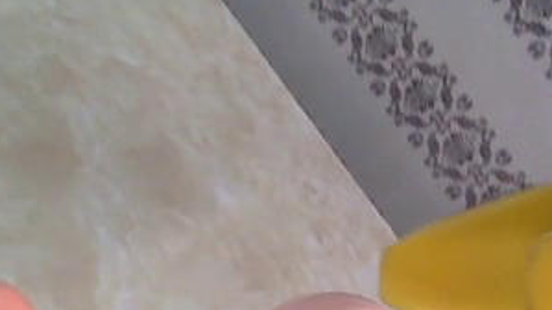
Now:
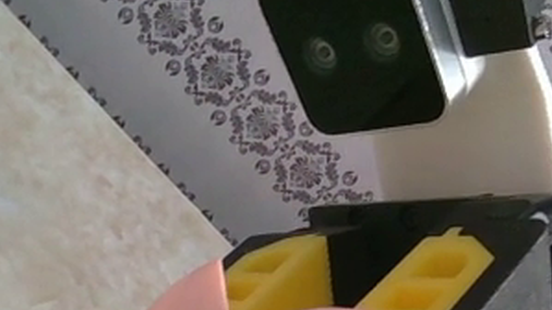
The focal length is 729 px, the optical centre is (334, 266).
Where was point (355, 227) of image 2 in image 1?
moved
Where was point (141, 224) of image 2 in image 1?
[339, 231]
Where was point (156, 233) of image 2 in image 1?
[351, 242]
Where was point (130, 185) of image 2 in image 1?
[331, 194]
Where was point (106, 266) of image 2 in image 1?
[308, 266]
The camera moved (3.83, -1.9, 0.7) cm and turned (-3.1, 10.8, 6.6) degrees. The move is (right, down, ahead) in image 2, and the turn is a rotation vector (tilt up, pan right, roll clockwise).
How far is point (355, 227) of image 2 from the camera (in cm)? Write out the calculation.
In image 1: it moved, so can't triangulate
Depth ≈ 18.2 cm
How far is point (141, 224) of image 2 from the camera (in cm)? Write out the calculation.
In image 1: (339, 231)
Lens distortion: small
Corrected for the turn = (339, 231) rotated by (3.1, -10.8, -6.6) degrees = (194, 198)
Shift in x = 194 − 141 = 53 px
Pixels from centre = 194 − 334 = -140 px
Depth = (focal length × move right − pixels from centre × move ahead) / shift = (729 × 3.83 − (-140) × 0.7) / 53 = (2792.07 − (-98)) / 53 = 2890.07 / 53 = 54.5 cm
